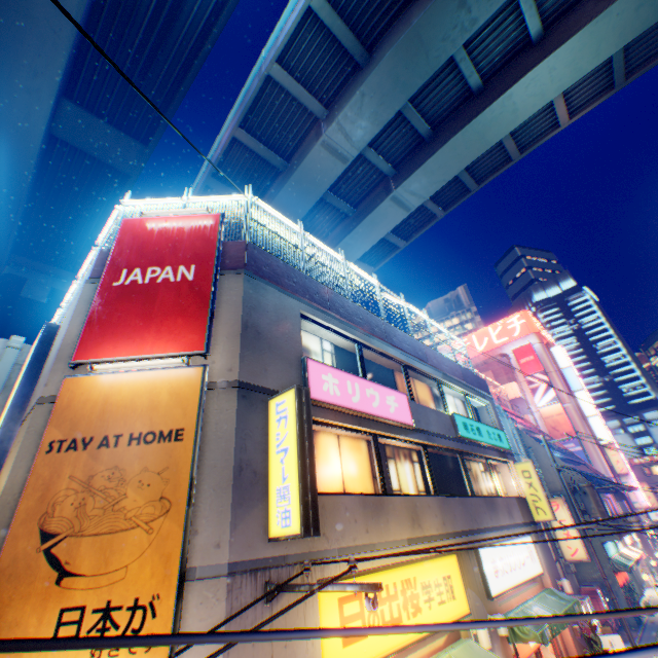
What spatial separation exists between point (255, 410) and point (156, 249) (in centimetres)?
489

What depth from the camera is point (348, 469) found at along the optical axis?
8594 mm

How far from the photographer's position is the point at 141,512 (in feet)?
16.8

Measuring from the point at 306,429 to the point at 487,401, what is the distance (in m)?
14.8

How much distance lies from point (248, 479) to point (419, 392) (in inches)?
371

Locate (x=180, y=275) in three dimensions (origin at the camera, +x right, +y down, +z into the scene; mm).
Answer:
(-3507, -1274, 7766)

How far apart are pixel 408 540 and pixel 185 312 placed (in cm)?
763

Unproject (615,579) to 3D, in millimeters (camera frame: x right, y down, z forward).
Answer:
(17977, 15718, 20656)

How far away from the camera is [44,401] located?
20.6ft

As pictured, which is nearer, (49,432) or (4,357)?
(49,432)

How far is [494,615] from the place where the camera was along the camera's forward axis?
9453mm

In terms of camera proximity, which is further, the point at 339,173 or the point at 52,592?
the point at 339,173

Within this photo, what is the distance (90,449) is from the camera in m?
5.62

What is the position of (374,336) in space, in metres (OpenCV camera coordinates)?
(1.63, 0.27, 11.69)

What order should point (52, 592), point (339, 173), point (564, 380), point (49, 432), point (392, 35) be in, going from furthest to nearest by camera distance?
point (564, 380)
point (339, 173)
point (392, 35)
point (49, 432)
point (52, 592)

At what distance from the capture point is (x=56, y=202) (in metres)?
21.2

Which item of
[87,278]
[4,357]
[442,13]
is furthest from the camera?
[442,13]

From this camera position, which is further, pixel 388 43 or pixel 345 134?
pixel 345 134

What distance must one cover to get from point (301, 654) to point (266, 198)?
20.6 metres

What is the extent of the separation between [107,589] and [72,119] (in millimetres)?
21686

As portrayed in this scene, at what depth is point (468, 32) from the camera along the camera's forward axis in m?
13.7

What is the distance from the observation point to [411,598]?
24.7ft

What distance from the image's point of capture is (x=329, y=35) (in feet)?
48.2
